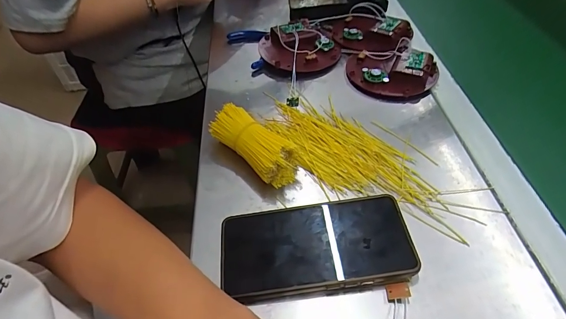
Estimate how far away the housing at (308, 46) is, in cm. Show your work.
Opposite edges: (260, 58), (333, 40)
Actual size parallel to the image plane ~ 11.0 cm
Size in the image = sqrt((333 - 260)**2 + (58 - 40)**2) = 75 px
Focal length ~ 340 px
Distance from the camera = focal length * actual size / size in the image = 340 * 11.0 / 75 = 49.9 cm
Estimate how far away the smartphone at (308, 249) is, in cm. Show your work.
Opposite edges: (220, 263), (410, 236)
Actual size parallel to the image plane ~ 16.8 cm
Size in the image = sqrt((410 - 220)**2 + (263 - 236)**2) = 192 px
Distance from the camera = focal length * actual size / size in the image = 340 * 16.8 / 192 = 29.8 cm
